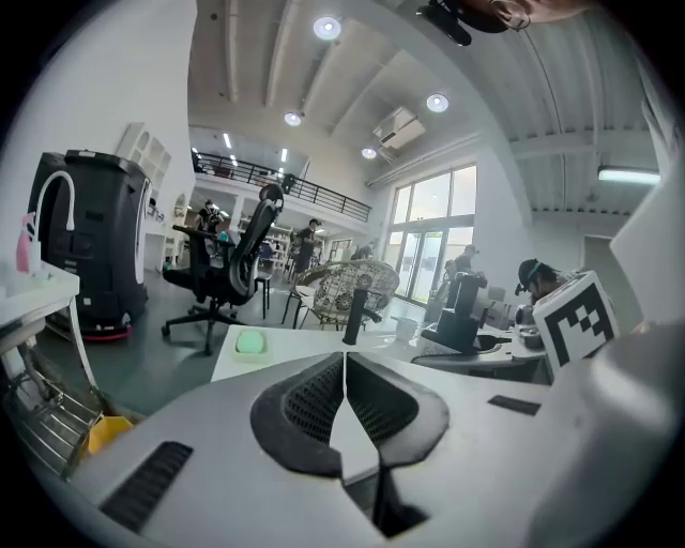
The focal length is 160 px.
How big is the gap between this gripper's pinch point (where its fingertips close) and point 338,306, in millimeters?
584

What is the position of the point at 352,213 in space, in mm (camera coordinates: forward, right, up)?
(6501, 369, 2507)

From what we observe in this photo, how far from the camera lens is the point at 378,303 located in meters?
0.769

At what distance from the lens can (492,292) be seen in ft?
7.761

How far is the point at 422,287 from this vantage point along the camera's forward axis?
4637 millimetres

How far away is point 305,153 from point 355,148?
1.976 metres

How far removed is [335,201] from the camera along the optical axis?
609.2 cm

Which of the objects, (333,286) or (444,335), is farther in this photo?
(333,286)

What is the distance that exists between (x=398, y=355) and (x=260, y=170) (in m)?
6.581

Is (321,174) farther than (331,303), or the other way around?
(321,174)

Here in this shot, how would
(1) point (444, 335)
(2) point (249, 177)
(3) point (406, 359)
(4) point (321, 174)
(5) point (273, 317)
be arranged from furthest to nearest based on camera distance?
1. (4) point (321, 174)
2. (2) point (249, 177)
3. (5) point (273, 317)
4. (3) point (406, 359)
5. (1) point (444, 335)

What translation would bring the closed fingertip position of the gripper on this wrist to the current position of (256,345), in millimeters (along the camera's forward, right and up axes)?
(231, -217, -118)

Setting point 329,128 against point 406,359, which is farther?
point 329,128

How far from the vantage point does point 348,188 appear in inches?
243.71

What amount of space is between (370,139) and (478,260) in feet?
17.451

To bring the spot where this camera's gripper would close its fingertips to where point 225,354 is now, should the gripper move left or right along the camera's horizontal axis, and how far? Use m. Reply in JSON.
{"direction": "left", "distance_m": 0.255}

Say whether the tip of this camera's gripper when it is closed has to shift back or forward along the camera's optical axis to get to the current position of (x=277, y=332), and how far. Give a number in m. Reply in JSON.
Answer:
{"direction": "forward", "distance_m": 0.320}

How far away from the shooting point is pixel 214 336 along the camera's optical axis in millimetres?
962

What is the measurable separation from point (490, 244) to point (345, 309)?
148.57 inches

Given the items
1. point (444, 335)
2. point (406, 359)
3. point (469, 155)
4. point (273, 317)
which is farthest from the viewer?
point (469, 155)

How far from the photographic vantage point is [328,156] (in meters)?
5.355

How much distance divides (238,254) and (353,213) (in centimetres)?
622.9

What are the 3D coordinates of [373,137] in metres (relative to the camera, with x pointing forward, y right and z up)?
(4.706, 1.035, 4.837)

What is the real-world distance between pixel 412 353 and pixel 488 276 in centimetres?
349.2

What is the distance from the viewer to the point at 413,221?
203.06 inches

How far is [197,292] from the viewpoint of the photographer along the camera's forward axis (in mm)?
735

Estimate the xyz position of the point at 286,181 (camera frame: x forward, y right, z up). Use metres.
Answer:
(5.200, -2.071, 3.329)
